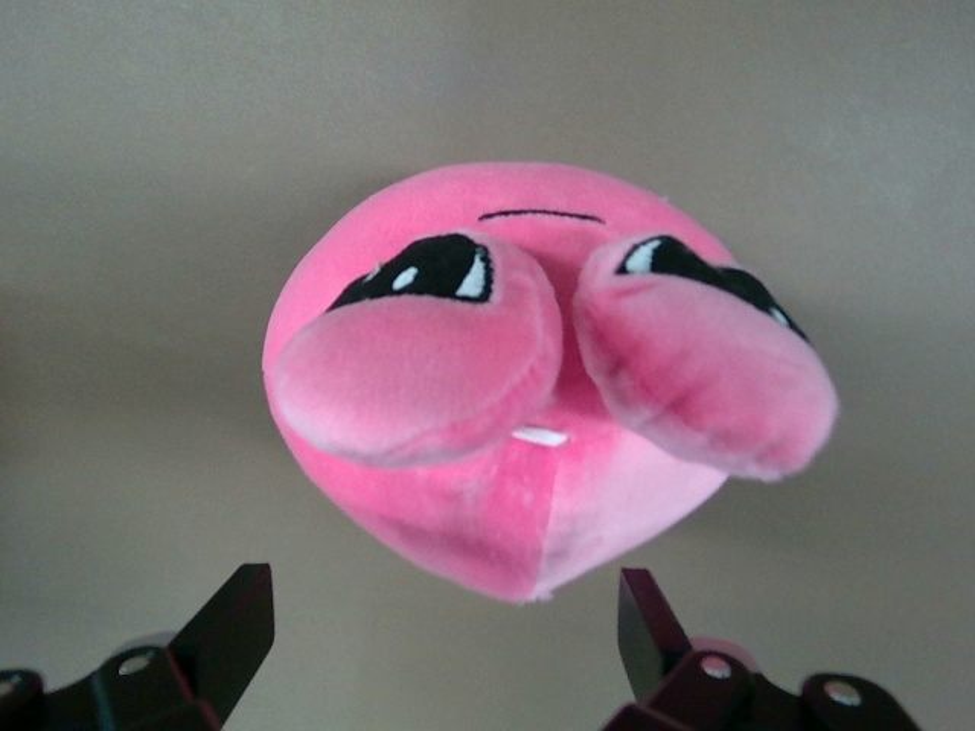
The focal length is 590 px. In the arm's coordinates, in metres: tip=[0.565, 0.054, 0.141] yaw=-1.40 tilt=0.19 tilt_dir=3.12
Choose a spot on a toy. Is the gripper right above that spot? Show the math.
Toy: at (518, 488)
Going straight down, the gripper lands at: (456, 555)
Offset right in the picture ≈ 0.019 m
Offset up in the picture ≈ 0.027 m
Picture right, in the arm's axes = (cos(yaw), sin(yaw)) = (cos(-1.40), sin(-1.40)) = (0.170, -0.985)
Picture up, in the arm's axes = (-sin(yaw), cos(yaw)) = (0.985, 0.170)
Move = offset right · picture right + offset up · picture up = 0.019 · (0.170, -0.985) + 0.027 · (0.985, 0.170) = (0.030, -0.014) m
New position = tip + move = (0.565, 0.054) + (0.030, -0.014) = (0.595, 0.040) m
Length of the move = √(0.030² + (-0.014)²) = 0.033 m
Lined up (within 0.02 m)? 0.033 ≥ 0.02, so no
